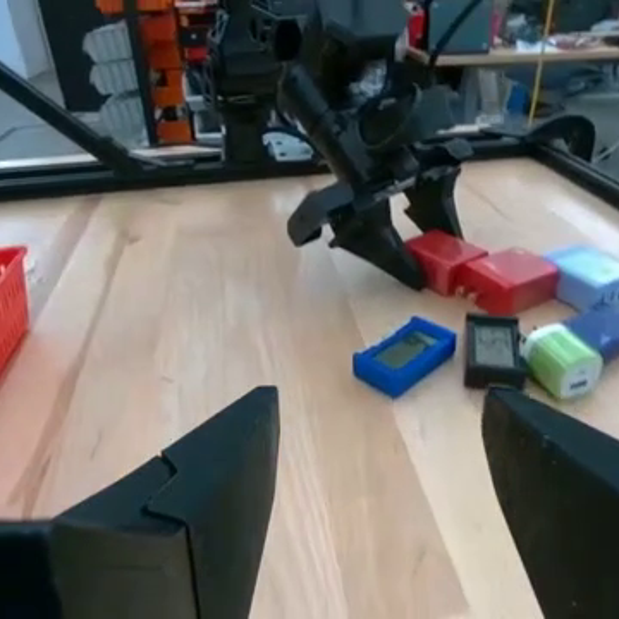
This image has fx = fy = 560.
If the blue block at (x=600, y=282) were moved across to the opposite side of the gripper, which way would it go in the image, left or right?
left

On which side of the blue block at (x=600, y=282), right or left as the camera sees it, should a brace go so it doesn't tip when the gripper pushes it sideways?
right

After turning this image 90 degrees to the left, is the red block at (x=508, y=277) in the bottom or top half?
top

